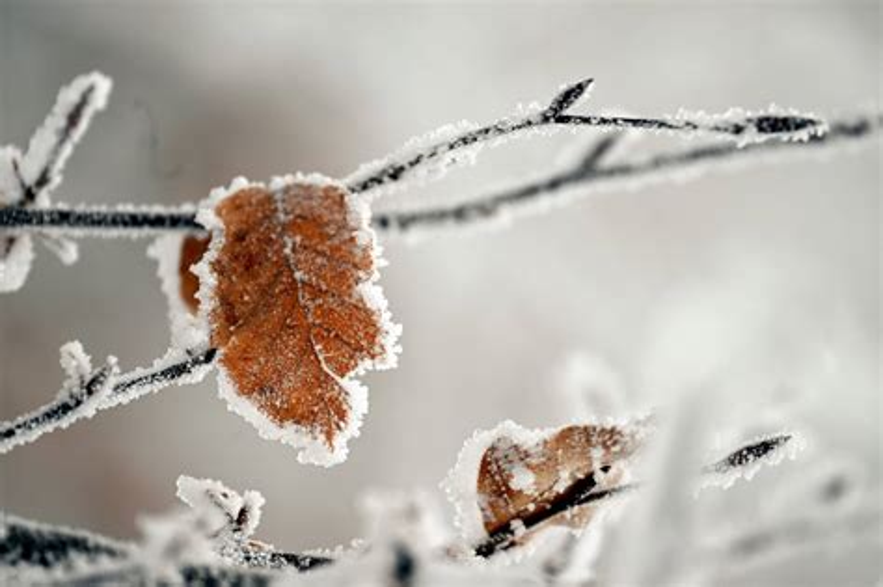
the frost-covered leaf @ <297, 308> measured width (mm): 34
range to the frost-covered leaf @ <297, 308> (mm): 289
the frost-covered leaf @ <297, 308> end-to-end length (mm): 55
